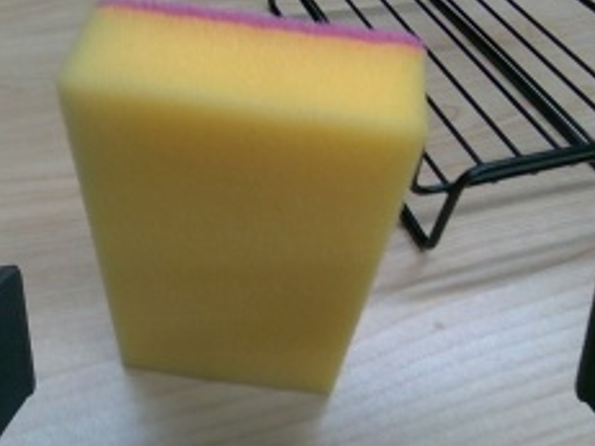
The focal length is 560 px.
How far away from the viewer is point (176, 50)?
4.26 inches

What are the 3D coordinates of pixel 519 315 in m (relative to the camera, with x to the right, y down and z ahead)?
(0.082, 0.035, 0.213)

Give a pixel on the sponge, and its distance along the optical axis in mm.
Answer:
(248,186), 114 mm

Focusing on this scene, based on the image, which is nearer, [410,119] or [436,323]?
[410,119]

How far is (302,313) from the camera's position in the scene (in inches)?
5.75

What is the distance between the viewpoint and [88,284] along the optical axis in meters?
0.195

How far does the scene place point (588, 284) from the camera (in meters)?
0.228

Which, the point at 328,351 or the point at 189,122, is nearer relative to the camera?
the point at 189,122

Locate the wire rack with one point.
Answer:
(524, 86)

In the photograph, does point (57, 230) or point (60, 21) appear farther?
point (60, 21)

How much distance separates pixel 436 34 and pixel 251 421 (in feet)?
0.855

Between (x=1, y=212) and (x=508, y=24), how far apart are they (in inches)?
12.19

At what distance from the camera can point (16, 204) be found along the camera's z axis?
214 mm

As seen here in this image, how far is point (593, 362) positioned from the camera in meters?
0.090

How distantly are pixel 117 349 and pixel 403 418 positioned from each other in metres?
0.096

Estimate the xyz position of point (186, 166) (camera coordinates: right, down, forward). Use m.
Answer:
(-0.022, -0.011, 0.111)

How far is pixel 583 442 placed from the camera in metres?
0.184

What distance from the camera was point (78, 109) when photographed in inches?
4.04

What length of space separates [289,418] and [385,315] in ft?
0.176
